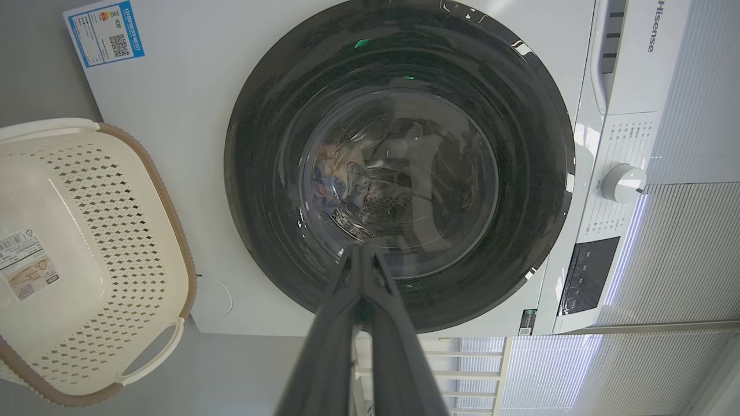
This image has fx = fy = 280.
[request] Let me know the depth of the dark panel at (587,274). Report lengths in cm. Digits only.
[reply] 42.3
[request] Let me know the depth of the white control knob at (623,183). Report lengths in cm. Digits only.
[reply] 35.1
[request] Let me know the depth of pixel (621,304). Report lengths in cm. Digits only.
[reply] 133.0
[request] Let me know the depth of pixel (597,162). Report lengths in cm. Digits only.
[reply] 35.4
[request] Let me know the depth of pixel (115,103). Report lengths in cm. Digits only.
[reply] 38.9
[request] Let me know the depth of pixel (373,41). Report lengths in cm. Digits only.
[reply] 30.5
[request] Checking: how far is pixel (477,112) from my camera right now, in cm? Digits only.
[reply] 34.0
